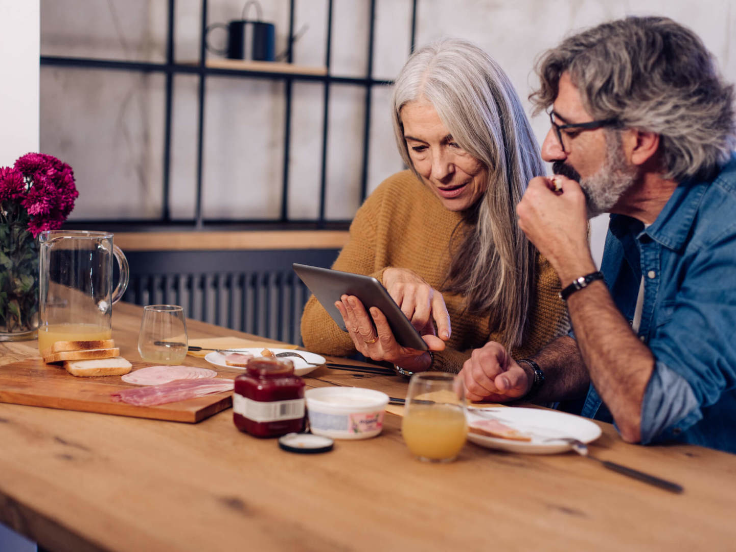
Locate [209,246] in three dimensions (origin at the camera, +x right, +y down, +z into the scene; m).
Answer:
(-0.70, -0.13, 3.42)

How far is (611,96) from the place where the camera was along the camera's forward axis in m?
1.28

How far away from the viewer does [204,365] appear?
1.46 meters

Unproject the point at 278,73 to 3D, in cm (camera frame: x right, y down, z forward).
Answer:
(-41, -92, 356)

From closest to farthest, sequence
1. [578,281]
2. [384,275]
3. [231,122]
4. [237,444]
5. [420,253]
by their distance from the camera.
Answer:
[237,444] < [578,281] < [384,275] < [420,253] < [231,122]

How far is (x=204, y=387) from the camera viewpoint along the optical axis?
1.24 metres

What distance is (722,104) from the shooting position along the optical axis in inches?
49.9

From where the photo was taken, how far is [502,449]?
105cm

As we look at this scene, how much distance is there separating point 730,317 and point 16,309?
135 centimetres

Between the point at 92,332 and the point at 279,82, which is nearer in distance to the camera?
the point at 92,332

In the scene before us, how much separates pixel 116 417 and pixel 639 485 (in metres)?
0.72

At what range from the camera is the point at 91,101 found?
3.30 metres

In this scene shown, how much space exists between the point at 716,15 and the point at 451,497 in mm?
3651

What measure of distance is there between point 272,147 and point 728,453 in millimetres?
2998

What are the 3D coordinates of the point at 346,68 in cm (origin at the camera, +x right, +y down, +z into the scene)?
(-11, -106, 399)

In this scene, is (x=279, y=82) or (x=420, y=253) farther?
(x=279, y=82)

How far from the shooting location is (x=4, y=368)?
1.32 meters

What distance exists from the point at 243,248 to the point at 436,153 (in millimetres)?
1972

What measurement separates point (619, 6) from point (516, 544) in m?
3.70

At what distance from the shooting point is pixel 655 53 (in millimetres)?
1241

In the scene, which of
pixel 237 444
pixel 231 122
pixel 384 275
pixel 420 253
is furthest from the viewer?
pixel 231 122

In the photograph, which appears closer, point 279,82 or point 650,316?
point 650,316

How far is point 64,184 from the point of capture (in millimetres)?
1660
